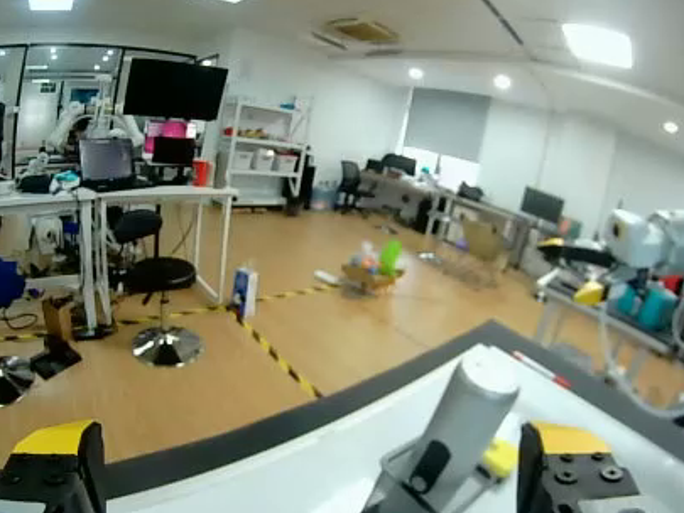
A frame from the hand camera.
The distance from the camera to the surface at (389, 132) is 20ft.
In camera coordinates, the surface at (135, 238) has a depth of 5ft.
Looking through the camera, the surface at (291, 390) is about 5ft away.
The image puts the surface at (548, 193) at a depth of 13ft.
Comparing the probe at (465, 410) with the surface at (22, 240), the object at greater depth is the surface at (22, 240).
